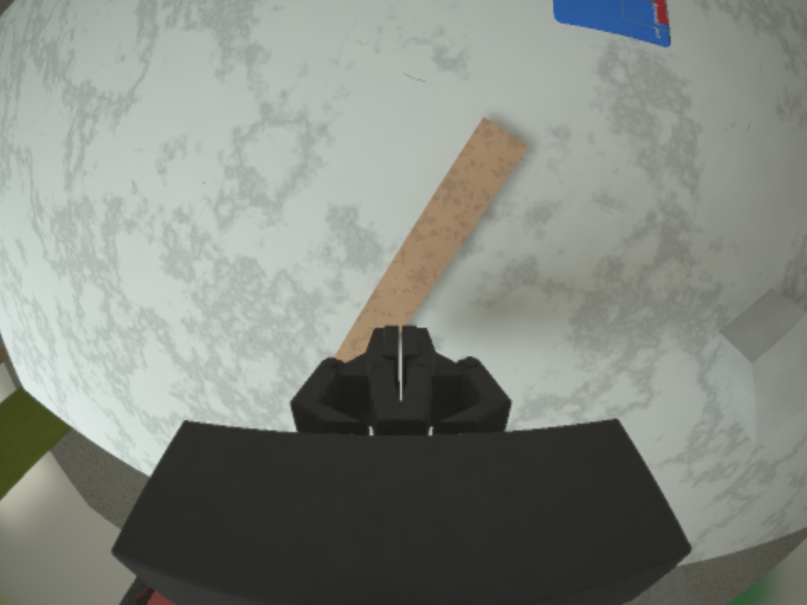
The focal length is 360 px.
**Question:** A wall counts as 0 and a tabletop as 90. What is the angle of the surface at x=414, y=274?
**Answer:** 90°

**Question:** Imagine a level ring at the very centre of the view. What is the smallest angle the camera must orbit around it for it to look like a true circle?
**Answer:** 26°

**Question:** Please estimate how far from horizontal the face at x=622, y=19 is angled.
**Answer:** 0°

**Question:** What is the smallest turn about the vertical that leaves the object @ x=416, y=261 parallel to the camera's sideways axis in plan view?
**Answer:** 59°

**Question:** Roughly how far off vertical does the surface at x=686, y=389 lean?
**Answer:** 90°

